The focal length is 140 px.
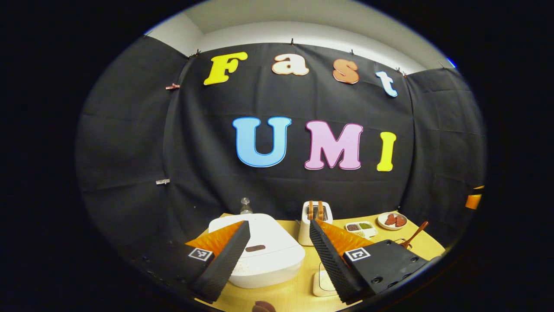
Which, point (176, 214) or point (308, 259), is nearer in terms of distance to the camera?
point (308, 259)

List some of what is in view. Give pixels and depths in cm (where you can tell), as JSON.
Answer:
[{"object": "toaster", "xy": [304, 232], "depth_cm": 46.4}, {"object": "wooden table", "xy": [294, 294]}, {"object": "dark oval button", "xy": [255, 248]}]

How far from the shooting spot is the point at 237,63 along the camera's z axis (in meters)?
0.707

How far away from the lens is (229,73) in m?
0.712

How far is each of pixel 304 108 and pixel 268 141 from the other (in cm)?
29.9

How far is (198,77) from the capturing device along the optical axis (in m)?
0.710

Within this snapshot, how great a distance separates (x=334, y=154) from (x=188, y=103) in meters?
0.998

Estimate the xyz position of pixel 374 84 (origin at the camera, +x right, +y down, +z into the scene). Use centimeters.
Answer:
(70.8, -62.2, 68.6)

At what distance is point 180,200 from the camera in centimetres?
74.8

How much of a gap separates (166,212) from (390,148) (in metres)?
1.618

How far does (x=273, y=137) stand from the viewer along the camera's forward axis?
2.470 feet

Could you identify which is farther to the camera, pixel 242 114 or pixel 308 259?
pixel 242 114

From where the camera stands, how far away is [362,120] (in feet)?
2.343

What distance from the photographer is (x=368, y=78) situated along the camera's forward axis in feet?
2.237

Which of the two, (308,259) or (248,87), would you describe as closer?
(308,259)

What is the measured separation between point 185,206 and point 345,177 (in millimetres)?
1082

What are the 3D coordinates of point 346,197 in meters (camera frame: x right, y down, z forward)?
(0.424, 0.270, 0.750)

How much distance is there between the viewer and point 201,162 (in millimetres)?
756
